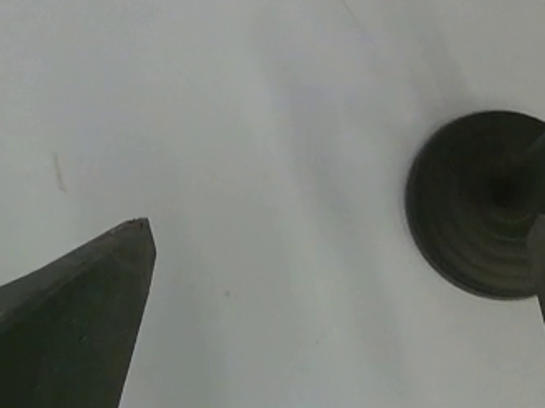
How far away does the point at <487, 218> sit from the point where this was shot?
354 mm
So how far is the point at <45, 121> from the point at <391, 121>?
208 mm
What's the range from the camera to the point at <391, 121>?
389 mm
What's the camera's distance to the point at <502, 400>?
344 mm
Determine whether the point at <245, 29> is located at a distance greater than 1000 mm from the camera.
nope
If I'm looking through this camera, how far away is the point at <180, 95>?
402 mm
